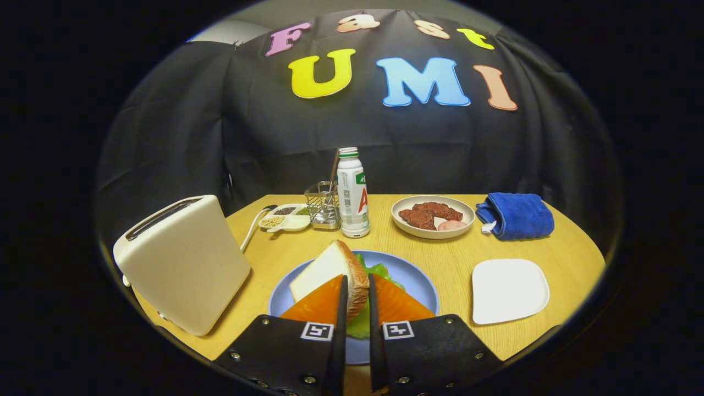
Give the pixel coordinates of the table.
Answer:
(561, 253)

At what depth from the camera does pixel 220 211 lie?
201mm

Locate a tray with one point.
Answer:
[509,288]

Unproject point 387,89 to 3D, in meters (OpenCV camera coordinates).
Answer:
(0.116, -0.516, 0.556)

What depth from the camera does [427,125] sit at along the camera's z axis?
581 millimetres

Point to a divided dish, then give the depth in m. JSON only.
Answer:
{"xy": [286, 219], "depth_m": 0.455}

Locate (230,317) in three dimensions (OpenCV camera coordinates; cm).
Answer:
(-18.4, 18.5, 15.6)

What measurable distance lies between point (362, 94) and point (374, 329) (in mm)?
765

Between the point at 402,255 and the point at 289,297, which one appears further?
the point at 402,255

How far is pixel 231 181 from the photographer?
82.3 centimetres

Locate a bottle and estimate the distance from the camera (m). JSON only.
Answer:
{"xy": [352, 192], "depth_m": 0.339}

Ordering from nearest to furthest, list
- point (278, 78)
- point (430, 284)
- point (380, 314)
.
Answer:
point (380, 314) < point (430, 284) < point (278, 78)

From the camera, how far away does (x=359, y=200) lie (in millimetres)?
349

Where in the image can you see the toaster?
(184, 261)

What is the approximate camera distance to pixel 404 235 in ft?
1.211

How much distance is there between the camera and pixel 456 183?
25.21 inches

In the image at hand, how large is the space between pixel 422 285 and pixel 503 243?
0.227m

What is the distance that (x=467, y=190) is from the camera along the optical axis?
0.639 meters

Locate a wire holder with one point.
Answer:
(323, 206)

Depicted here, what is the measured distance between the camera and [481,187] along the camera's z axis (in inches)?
24.54

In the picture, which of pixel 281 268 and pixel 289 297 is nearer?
pixel 289 297

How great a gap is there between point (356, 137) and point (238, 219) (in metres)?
0.546

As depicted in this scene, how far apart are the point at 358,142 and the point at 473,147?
46.0cm
